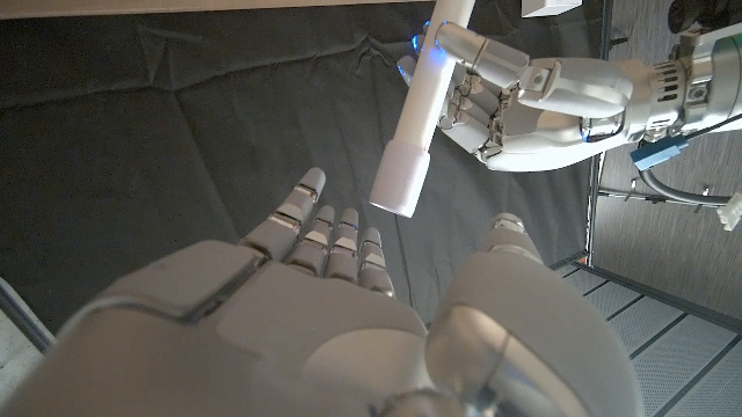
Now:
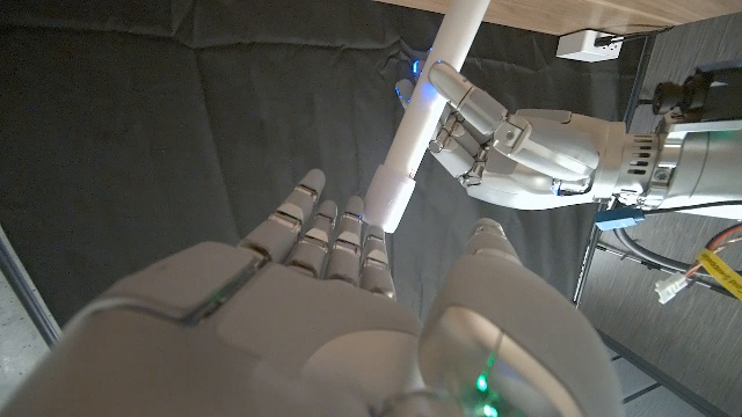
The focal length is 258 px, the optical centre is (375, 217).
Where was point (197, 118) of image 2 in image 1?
[190, 157]
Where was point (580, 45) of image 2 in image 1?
[542, 2]
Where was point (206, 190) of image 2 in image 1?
[212, 224]
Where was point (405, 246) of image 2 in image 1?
[412, 234]
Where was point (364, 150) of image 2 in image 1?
[354, 150]
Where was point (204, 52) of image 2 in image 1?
[184, 92]
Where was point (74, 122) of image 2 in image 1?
[75, 187]
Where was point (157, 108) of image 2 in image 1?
[150, 156]
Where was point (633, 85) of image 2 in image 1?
[602, 28]
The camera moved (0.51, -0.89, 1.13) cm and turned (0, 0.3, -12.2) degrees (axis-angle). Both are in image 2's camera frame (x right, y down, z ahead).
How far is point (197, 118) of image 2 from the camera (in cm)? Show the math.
Same point in image 1: (190, 157)
Lens distortion: small, but non-square pixels can throw off triangulation
Depth by eye ~ 48.5 cm
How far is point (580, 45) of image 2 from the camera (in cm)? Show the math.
Same point in image 1: (542, 2)
Lens distortion: small, but non-square pixels can throw off triangulation
Depth by eye ~ 62.5 cm
